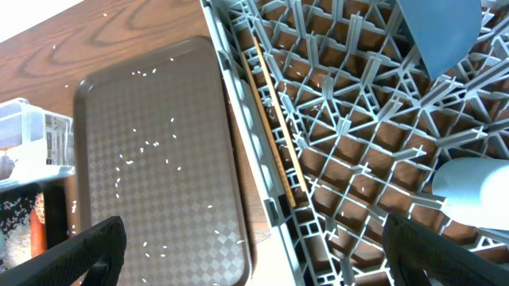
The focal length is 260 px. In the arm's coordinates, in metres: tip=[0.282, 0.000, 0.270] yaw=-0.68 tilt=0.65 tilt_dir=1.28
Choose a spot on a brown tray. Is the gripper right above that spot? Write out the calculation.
Brown tray: pixel (153, 110)
Going straight down, the gripper lands at: (307, 199)
Error right in the picture ≈ -0.260 m
Error up in the picture ≈ 0.147 m
Picture right, in the arm's axes = (cos(yaw), sin(yaw)) = (cos(-0.68), sin(-0.68)) = (0.778, -0.629)
Picture up, in the arm's axes = (-sin(yaw), cos(yaw)) = (0.629, 0.778)
Move = error right × picture right + error up × picture up = -0.260 × (0.778, -0.629) + 0.147 × (0.629, 0.778) = (-0.110, 0.278) m
Goal = tip + move = (0.282, 0.000) + (-0.110, 0.278) = (0.172, 0.278) m
Distance to move = √((-0.110)² + 0.278²) = 0.299 m
Lined up (within 0.02 m)? 0.299 ≥ 0.02, so no
